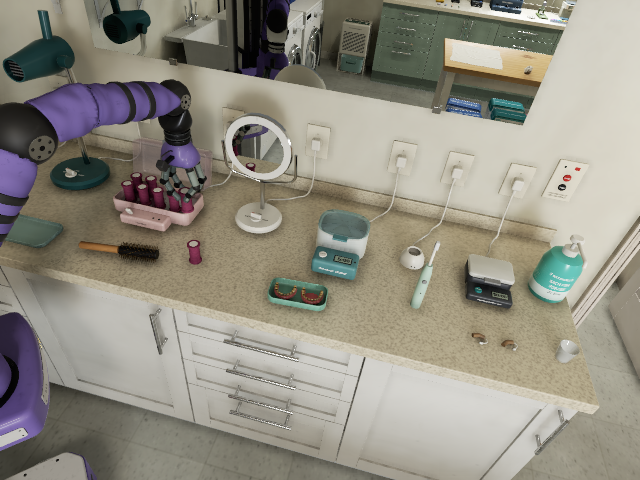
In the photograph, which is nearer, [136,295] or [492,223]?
[136,295]

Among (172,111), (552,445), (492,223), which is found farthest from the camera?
(552,445)

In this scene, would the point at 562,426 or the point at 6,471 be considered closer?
the point at 562,426

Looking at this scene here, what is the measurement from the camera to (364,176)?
1.388m

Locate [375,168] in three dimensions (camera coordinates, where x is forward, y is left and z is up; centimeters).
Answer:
(136.1, -17.9, 23.0)

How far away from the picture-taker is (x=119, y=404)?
1.706 meters

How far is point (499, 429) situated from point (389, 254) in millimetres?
555

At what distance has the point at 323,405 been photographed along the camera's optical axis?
1.268 meters

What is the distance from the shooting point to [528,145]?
120.6cm

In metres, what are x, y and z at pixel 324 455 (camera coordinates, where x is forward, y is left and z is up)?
(1.454, -0.015, -0.741)

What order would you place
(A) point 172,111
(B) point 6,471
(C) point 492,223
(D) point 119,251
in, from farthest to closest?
(B) point 6,471, (C) point 492,223, (D) point 119,251, (A) point 172,111

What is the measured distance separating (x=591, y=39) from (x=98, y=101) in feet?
3.610

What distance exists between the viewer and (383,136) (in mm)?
1288

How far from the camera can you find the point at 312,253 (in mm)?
1223

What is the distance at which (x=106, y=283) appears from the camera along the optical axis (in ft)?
3.493

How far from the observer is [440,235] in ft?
4.418

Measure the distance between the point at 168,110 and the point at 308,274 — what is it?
53.7 cm

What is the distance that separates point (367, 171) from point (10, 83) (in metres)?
1.281

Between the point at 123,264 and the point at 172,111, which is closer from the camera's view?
the point at 172,111

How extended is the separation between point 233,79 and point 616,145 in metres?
1.102

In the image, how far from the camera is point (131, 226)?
4.057 ft

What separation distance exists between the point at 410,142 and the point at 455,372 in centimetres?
67.6

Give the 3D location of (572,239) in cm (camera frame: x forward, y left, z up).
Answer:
(107.0, -63.9, 0.1)
